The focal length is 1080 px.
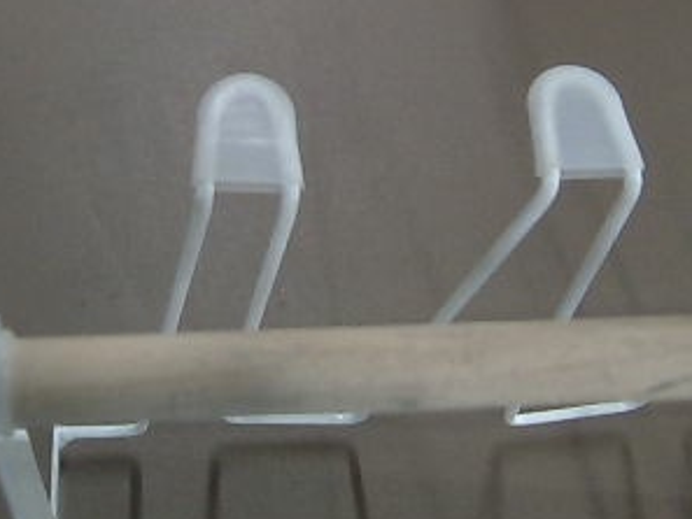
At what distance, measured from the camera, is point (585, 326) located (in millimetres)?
181

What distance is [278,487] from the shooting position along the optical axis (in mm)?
331

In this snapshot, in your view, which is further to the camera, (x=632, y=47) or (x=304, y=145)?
(x=632, y=47)

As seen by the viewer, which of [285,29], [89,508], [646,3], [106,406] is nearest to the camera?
[106,406]

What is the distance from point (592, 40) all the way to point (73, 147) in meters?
0.205

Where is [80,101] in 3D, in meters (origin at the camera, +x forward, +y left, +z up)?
(0.382, 0.097, 0.057)

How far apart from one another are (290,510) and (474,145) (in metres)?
0.149

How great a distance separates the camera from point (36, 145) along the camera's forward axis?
0.372 metres

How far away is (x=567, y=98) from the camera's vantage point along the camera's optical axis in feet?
0.715

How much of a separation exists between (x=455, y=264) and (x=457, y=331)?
20.2cm

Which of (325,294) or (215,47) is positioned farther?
(215,47)

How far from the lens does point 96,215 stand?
36.4 cm

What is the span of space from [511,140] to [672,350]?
9.08 inches

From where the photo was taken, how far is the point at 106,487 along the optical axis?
32.2cm

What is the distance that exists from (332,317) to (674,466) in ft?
0.376

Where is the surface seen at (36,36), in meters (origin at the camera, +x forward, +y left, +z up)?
(0.391, 0.117, 0.084)

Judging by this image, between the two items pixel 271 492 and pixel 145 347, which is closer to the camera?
pixel 145 347

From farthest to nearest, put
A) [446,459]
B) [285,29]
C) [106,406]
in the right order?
1. [285,29]
2. [446,459]
3. [106,406]

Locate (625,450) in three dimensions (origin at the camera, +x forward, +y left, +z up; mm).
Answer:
(358, -86, -59)

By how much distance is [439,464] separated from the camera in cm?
34.5

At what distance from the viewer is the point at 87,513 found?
31.9cm

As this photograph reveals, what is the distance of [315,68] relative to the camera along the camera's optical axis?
403 mm

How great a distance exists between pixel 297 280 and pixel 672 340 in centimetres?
19.8
